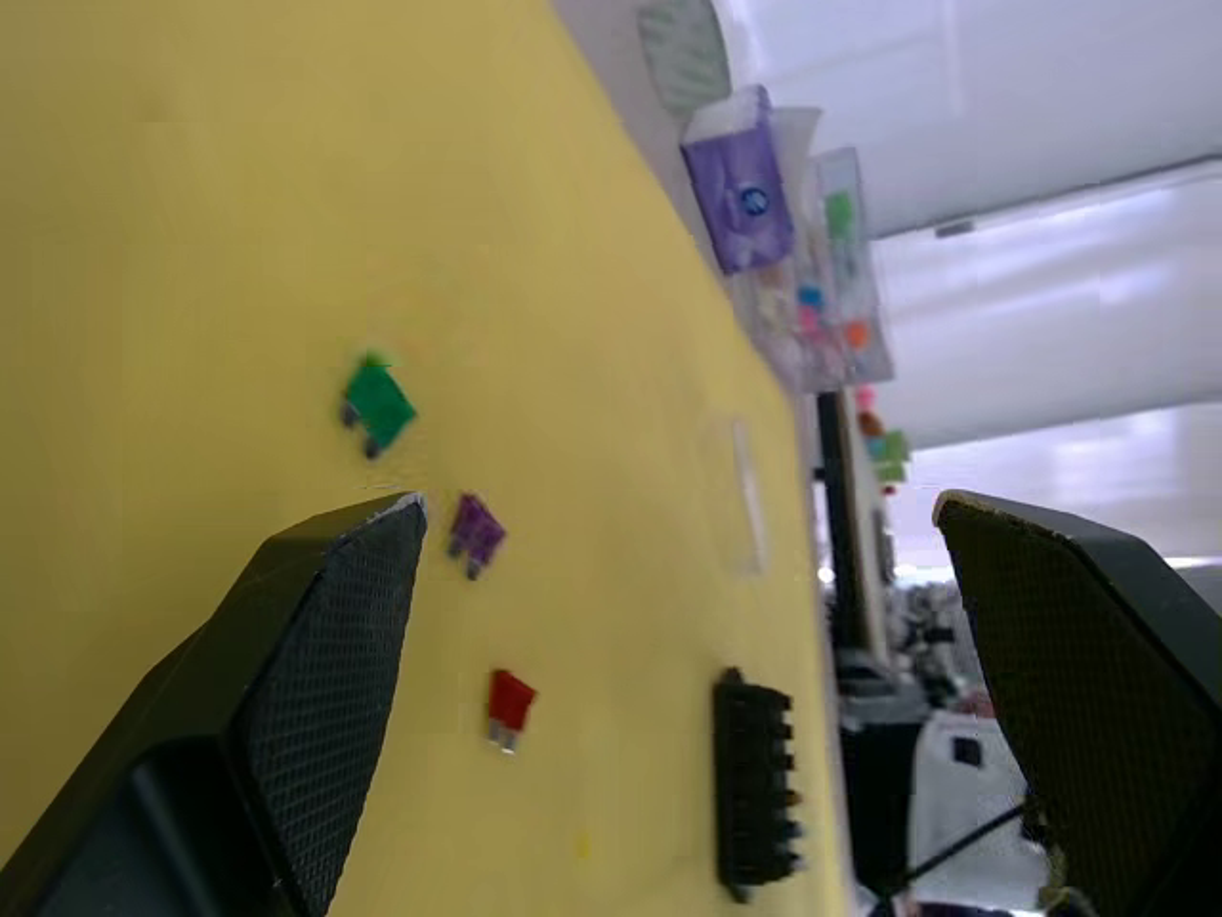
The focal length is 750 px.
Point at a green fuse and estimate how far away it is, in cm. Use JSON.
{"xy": [375, 400], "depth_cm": 16.6}
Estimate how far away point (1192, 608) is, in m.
0.064
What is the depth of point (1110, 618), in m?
0.066
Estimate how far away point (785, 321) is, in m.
0.721
